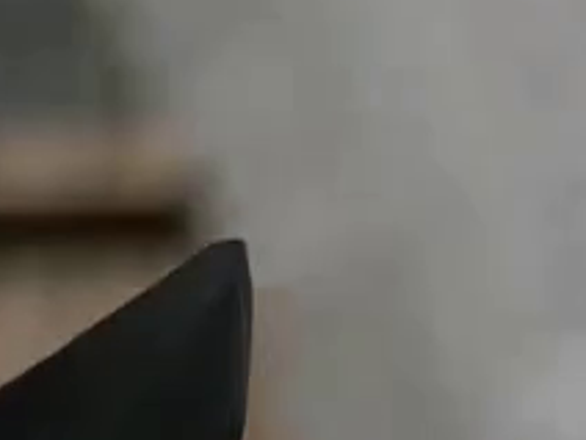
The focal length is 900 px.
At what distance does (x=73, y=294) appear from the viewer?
0.69 meters

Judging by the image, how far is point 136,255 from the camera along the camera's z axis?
29.00 inches

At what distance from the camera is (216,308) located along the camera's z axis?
3.52 inches

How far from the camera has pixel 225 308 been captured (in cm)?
9.1

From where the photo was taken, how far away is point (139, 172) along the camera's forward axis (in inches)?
31.24

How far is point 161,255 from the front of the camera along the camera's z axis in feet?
2.43

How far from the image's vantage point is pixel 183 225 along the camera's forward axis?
29.82 inches

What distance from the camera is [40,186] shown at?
0.76m
